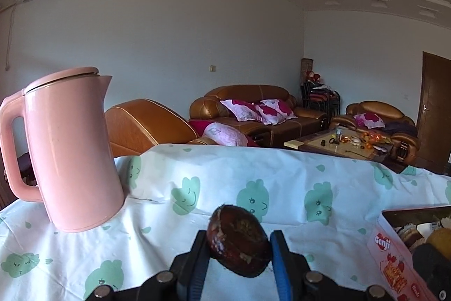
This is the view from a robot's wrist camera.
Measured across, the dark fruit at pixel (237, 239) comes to 0.038 meters.
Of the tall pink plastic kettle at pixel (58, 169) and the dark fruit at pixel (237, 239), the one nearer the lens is the dark fruit.
